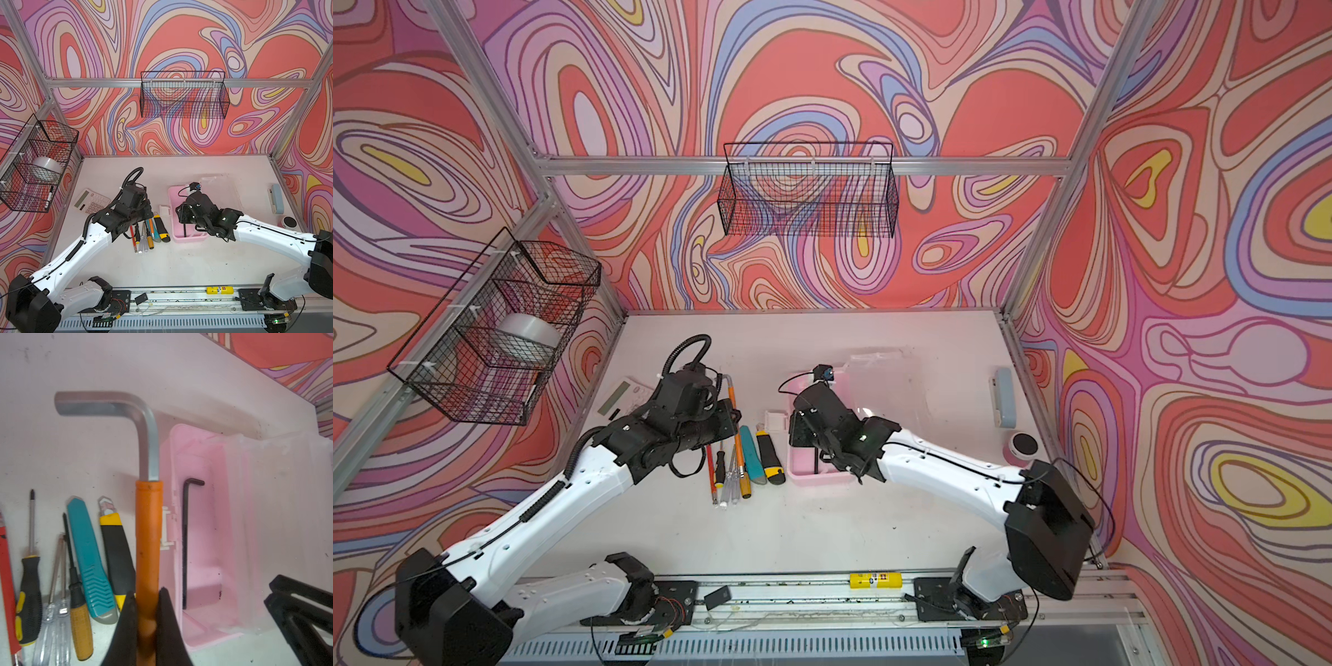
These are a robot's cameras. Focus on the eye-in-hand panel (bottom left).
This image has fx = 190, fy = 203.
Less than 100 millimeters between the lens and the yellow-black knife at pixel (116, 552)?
No
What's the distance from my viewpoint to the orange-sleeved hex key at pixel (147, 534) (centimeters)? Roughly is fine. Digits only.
8
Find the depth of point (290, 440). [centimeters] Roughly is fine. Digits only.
31
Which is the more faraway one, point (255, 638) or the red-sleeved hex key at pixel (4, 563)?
point (255, 638)
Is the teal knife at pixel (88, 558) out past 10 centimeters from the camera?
Yes
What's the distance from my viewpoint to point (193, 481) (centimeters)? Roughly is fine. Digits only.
35
